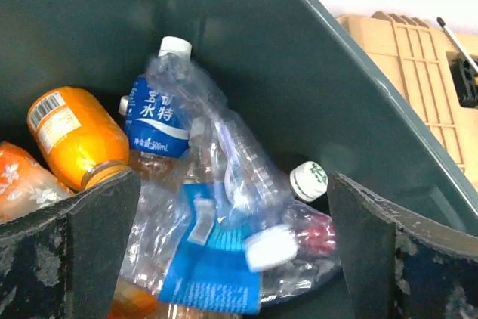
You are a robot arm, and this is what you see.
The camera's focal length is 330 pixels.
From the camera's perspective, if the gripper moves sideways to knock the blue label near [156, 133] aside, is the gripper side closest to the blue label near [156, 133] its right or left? Left
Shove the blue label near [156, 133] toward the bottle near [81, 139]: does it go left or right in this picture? Left
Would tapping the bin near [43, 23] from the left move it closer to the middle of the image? Yes
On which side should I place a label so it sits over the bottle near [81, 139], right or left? Left
